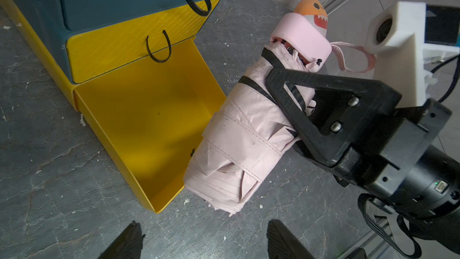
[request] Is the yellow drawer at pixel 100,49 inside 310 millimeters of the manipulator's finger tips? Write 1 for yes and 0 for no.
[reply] 1
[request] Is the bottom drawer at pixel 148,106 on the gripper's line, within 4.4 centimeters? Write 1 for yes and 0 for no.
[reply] 0
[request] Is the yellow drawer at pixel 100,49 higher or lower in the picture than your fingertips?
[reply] higher
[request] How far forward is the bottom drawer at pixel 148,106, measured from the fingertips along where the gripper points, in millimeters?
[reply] 218
